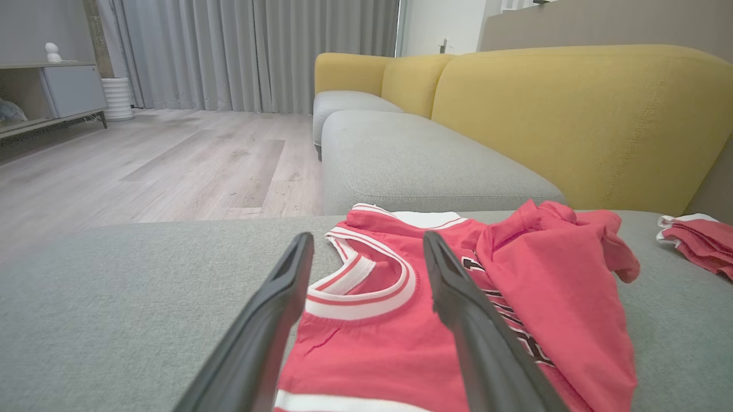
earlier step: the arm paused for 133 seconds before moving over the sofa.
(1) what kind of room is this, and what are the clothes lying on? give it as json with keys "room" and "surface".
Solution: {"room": "living room", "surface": "grey sofa seat"}
(2) Camera-to-garment at column 372, row 355 range? A rough figure will do.
Solution: Maybe 0.2 m.
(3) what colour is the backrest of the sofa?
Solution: mustard yellow
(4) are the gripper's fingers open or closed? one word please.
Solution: open
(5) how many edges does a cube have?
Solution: a cube has 12 edges.
(6) Which is at a greater distance from the camera, the surface at column 182, row 55 or the surface at column 318, row 318?
Solution: The surface at column 182, row 55.
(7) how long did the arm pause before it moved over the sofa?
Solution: it paused for 133 seconds.
